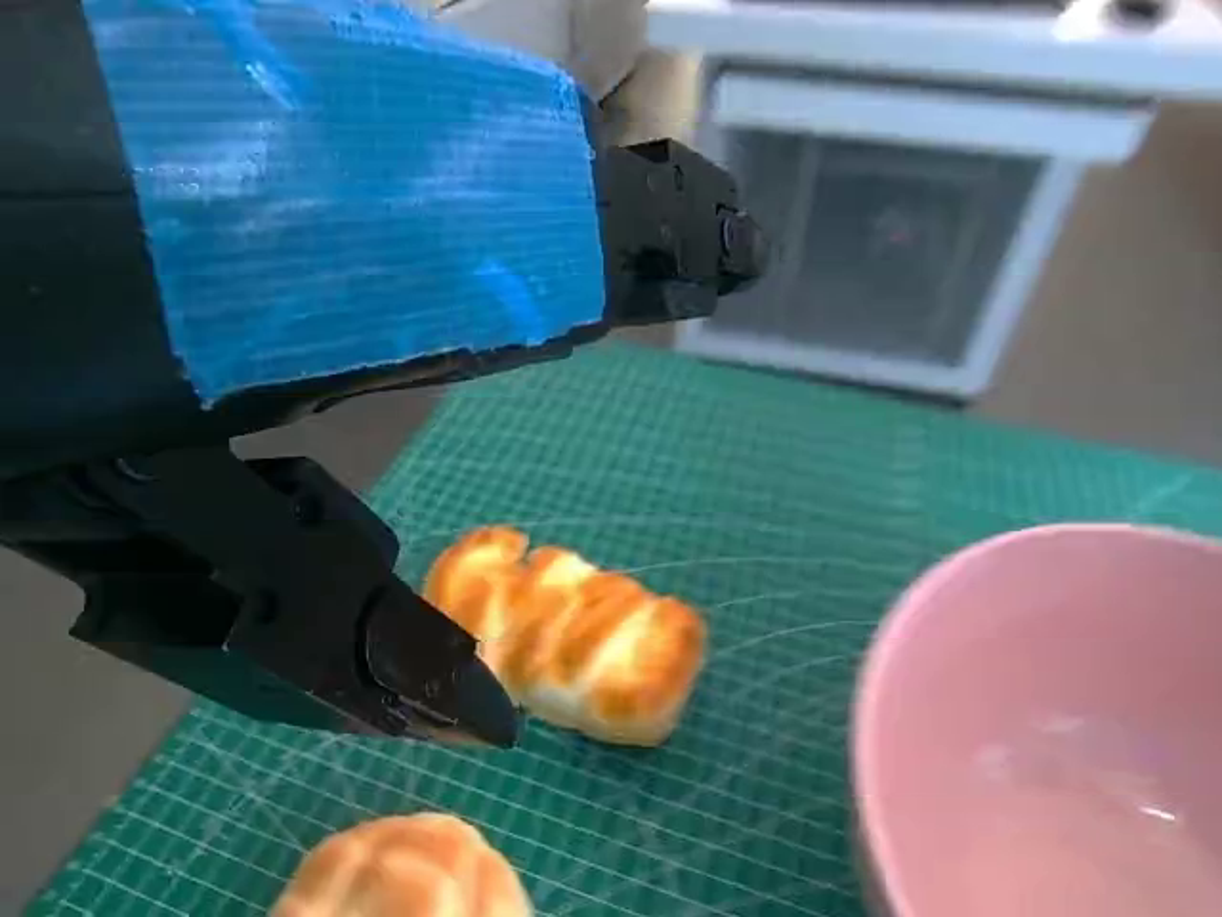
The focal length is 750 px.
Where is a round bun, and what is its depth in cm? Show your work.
Position in the image: (405, 874)
Edge pixels: (298, 864), (510, 864)
Size in the image = 510 − 298 = 212 px
True size ≈ 6.2 cm
Depth = focal length × true size / size in the image = 750 × 6.2 / 212 = 21.9 cm
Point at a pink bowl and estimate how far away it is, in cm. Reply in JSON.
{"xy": [1049, 717], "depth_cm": 27.1}
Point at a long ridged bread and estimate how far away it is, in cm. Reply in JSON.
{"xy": [569, 637], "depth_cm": 27.0}
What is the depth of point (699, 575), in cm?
34.7
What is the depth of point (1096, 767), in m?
0.270
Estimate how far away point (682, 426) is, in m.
0.424
